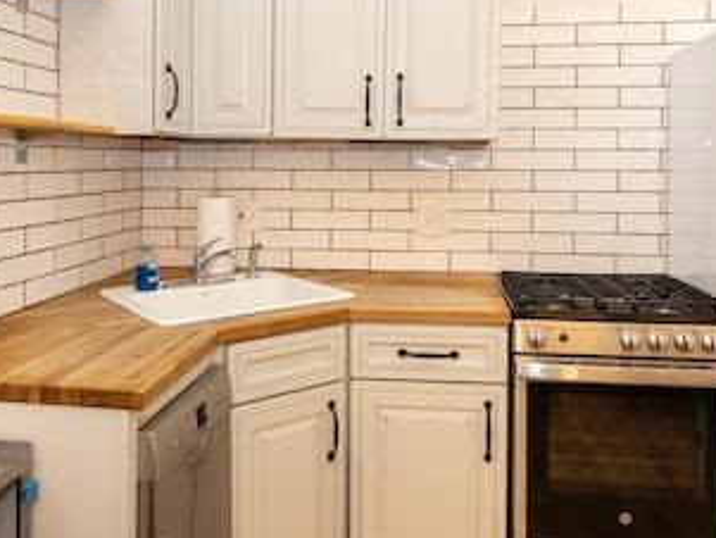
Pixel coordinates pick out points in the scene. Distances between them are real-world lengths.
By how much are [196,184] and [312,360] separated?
105 centimetres

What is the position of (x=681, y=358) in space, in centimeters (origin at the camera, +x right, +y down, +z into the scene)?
(90, 24, 237)

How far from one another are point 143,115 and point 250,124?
1.32ft

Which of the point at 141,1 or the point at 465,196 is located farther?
the point at 465,196

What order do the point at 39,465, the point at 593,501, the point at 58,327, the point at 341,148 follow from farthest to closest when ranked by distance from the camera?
the point at 341,148 → the point at 593,501 → the point at 58,327 → the point at 39,465

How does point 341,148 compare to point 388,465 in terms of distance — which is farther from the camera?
point 341,148

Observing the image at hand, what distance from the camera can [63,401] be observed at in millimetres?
1540

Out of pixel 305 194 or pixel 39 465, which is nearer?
pixel 39 465

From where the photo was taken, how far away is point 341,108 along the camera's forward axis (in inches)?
104

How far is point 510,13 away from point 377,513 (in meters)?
1.81

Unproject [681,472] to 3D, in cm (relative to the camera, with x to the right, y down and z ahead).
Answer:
(91, 56, 244)

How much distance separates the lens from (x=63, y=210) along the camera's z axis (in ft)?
7.98

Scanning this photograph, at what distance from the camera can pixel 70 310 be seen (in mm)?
2237

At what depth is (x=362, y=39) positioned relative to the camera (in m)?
2.61

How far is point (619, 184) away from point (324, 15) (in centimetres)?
127

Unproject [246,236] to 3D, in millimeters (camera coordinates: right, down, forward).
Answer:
(-439, -130, 3072)

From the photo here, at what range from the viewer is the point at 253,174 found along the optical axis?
10.0ft

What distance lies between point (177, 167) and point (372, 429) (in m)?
1.29

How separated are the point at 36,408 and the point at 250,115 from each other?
1.36 m

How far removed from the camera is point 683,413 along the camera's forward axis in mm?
2411

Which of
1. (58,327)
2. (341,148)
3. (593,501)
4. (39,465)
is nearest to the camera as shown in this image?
(39,465)

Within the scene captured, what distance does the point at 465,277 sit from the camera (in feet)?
9.89

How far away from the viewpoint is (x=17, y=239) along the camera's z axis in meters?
2.17
